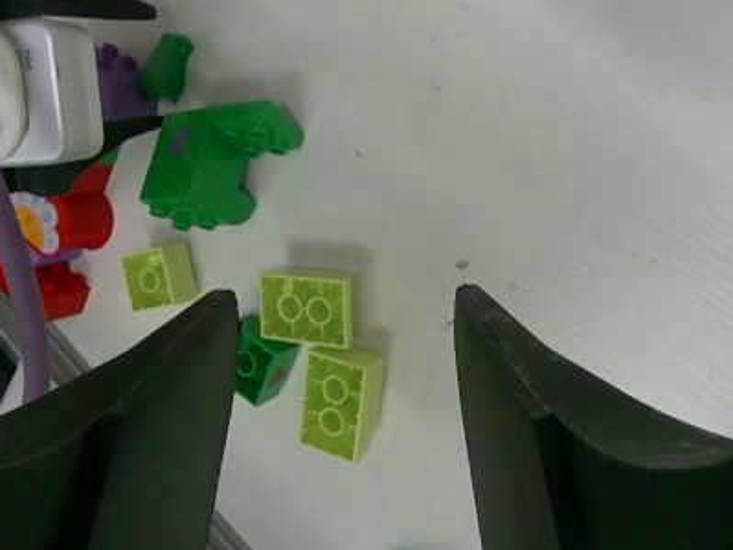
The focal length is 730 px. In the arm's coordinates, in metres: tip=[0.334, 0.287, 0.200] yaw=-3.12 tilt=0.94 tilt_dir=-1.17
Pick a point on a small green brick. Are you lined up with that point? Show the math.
Small green brick: at (160, 276)
Where the gripper would land if lowered vertically: (549, 243)
Gap right in the image ≈ -0.198 m
Gap up in the image ≈ -0.021 m
Image right, in the arm's axes = (cos(yaw), sin(yaw)) = (cos(-3.12), sin(-3.12)) = (-1.000, -0.022)
Image up, in the arm's axes = (-sin(yaw), cos(yaw)) = (0.022, -1.000)
Move = gap right × image right + gap up × image up = -0.198 × (-1.000, -0.022) + (-0.021) × (0.022, -1.000) = (0.198, 0.025) m
Target = tip + move = (0.334, 0.287) + (0.198, 0.025) = (0.532, 0.312) m
Distance to move = √(0.198² + 0.025²) = 0.200 m
Lined up (within 0.02 m)? 0.200 ≥ 0.02, so no
